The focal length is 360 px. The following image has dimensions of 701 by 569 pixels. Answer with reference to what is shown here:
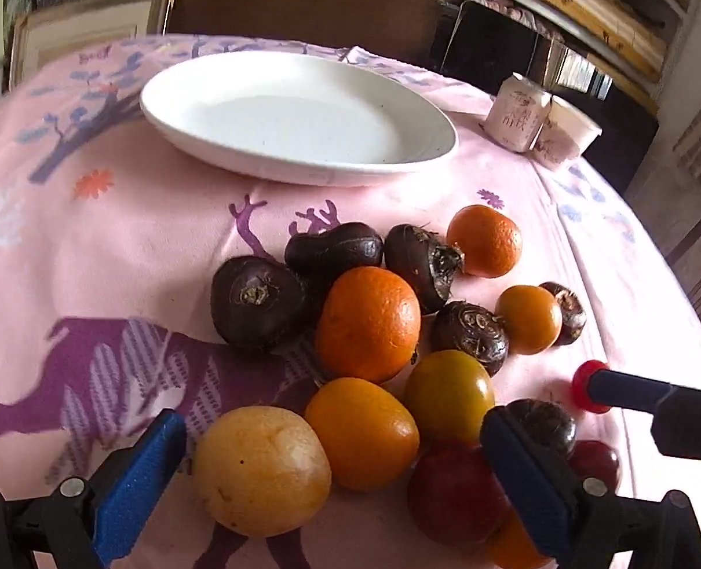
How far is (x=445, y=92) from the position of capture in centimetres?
45.9

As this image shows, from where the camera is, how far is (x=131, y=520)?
0.062m

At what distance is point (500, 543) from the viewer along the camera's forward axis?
0.305 feet

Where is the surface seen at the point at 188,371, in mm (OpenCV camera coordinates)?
(-65, 34, 129)

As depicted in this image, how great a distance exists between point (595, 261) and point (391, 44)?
0.988 metres

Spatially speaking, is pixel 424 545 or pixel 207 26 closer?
pixel 424 545

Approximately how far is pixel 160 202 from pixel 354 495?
0.183 m

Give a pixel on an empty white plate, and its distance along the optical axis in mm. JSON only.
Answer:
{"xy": [296, 118], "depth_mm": 288}

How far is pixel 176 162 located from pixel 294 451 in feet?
0.665

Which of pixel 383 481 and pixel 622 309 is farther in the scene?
pixel 622 309

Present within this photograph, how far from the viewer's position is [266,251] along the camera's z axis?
0.178 m

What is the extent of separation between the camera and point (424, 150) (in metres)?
0.271

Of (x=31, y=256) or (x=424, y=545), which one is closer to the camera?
(x=424, y=545)

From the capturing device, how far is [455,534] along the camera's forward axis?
91mm

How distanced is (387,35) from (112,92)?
930 millimetres

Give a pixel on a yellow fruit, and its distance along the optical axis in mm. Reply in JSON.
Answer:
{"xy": [262, 471], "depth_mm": 80}

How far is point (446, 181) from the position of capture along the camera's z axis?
278mm

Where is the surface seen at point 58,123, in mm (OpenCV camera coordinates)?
(-263, -157, 220)

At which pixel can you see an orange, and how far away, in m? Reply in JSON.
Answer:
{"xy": [363, 442], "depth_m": 0.101}

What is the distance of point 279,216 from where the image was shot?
197 millimetres
